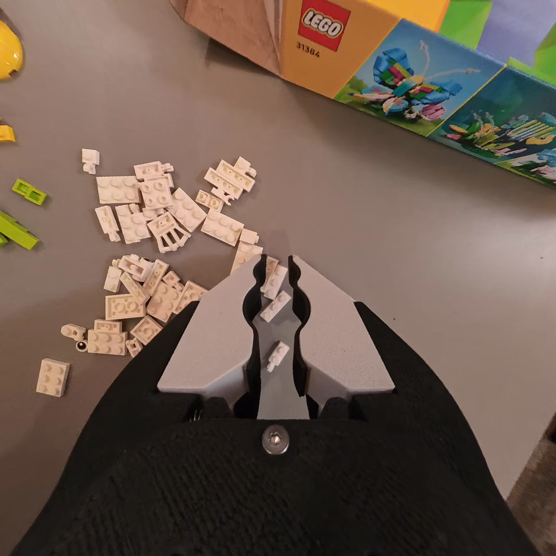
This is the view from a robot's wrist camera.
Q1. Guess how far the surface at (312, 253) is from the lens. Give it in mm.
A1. 162 mm

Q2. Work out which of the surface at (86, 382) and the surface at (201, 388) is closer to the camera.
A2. the surface at (201, 388)

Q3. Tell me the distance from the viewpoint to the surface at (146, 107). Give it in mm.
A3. 144 mm

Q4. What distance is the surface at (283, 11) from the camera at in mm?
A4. 105 mm

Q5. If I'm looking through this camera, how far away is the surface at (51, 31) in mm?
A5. 136 mm

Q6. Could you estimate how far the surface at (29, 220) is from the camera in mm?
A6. 149 mm

